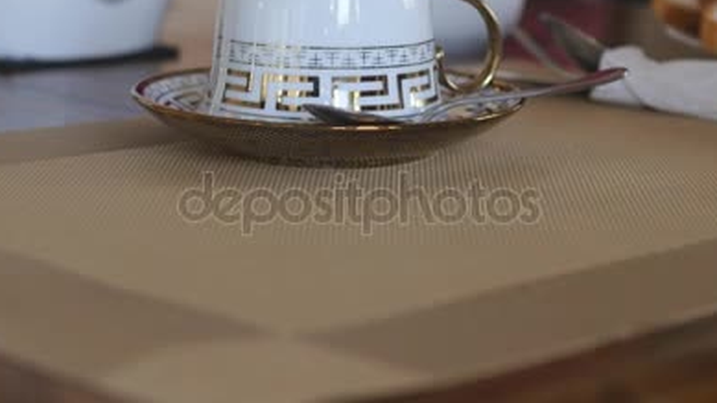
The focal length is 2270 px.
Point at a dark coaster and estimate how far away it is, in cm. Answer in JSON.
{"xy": [50, 65], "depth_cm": 107.6}
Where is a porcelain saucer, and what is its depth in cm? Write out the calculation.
Position in the image: (310, 135)
Edges: (137, 102), (513, 113)
Apparent span = √((513 - 137)² + (113 - 102)²) = 376 px
Actual span ≈ 13.9 cm
Distance from the camera = focal length × actual span / apparent span = 2270 × 13.9 / 376 = 83.9 cm
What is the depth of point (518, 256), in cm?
75.7
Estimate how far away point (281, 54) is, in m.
0.848
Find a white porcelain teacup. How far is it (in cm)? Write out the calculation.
Position in the image: (332, 17)
Edges: (222, 13), (498, 24)
Apparent span = √((498 - 222)² + (24 - 13)²) = 276 px
Actual span ≈ 10.4 cm
Distance from the camera = focal length × actual span / apparent span = 2270 × 10.4 / 276 = 85.5 cm
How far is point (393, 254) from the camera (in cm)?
75.5
